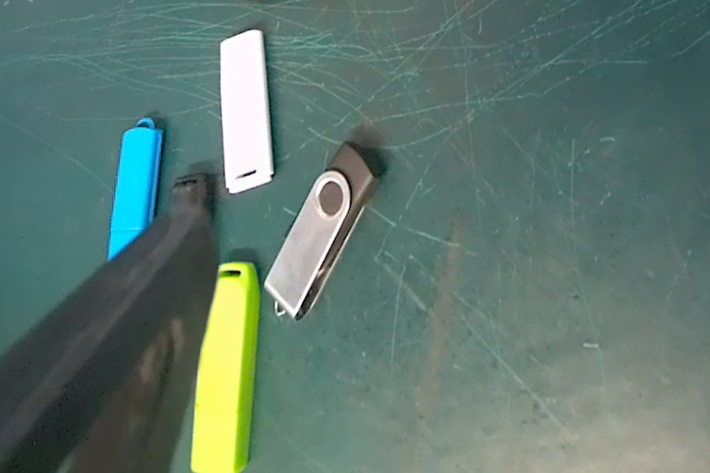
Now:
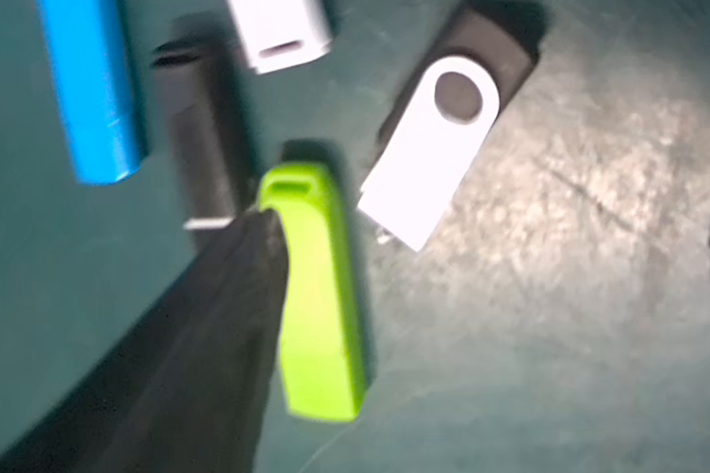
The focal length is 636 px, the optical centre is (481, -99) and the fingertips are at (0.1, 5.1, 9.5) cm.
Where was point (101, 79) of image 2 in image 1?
[139, 200]
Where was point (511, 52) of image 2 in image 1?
[364, 172]
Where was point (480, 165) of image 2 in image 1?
[340, 255]
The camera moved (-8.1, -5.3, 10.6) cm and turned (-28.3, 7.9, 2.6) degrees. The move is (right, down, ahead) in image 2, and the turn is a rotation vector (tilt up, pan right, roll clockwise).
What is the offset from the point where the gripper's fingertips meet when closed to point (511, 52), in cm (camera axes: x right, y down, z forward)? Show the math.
Same point in image 1: (364, 172)
Lens distortion: small
Without the rotation = (364, 172) rotated by (28.3, -7.9, -2.6) degrees = (287, -148)
Disparity in x = 287 - 511 = -224 px
Pixels from centre = 287 - 481 = -194 px
Depth = (focal length * move right - pixels from centre * move ahead) / disparity = (636 * (-8.1) - (-194) * 10.6) / (-224) = (-5151.6 - (-2056.4)) / (-224) = -3095.2 / (-224) = 13.8 cm
Right of the camera ≈ 0.6 cm
Down from the camera ≈ 3.1 cm
Offset = (right, down, depth) - fingertips = (0.6, 3.1, 13.8) - (0.1, 5.1, 9.5) = (0.5, -2.0, 4.3) cm
Would the fingertips close on that exact spot? no
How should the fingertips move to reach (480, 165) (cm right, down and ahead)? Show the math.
Same point in image 1: (340, 255)
Lens distortion: small
Without the rotation = (340, 255) rotated by (28.3, -7.9, -2.6) degrees = (277, -78)
Disparity in y = -78 - 165 = -243 px
Pixels from centre = -78 - (-99) = 21 px
Depth = (focal length * move down - pixels from centre * move ahead) / disparity = (636 * (-5.3) - 21 * 10.6) / (-243) = (-3370.8 - 222.6) / (-243) = -3593.4 / (-243) = 14.8 cm
Right of the camera ≈ 0.0 cm
Down from the camera ≈ 5.8 cm
Offset = (right, down, depth) - fingertips = (0.0, 5.8, 14.8) - (0.1, 5.1, 9.5) = (-0.1, 0.7, 5.3) cm
Would the fingertips close on that exact spot? no
